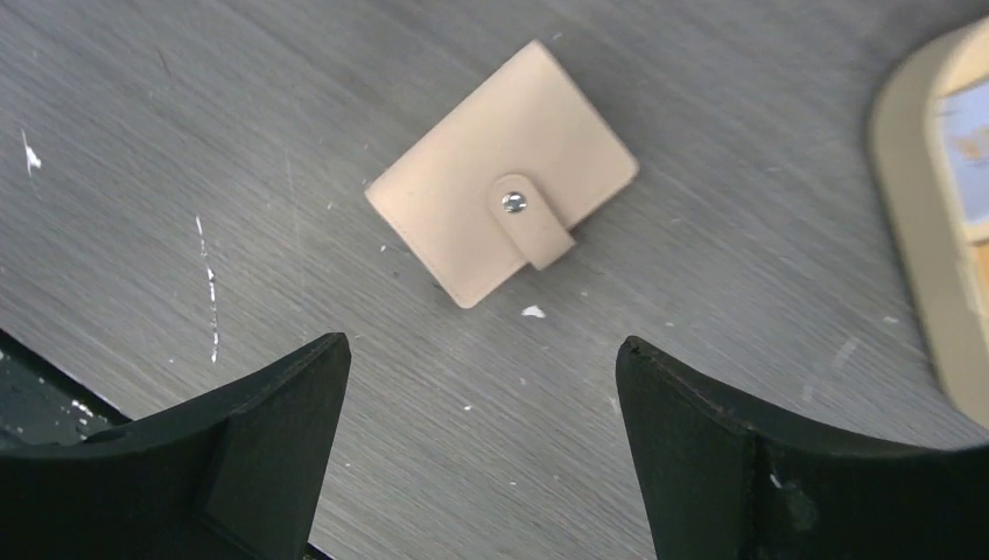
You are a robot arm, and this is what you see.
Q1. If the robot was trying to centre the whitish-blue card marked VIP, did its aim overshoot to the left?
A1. Yes

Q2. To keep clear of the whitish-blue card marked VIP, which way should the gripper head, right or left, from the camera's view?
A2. Left

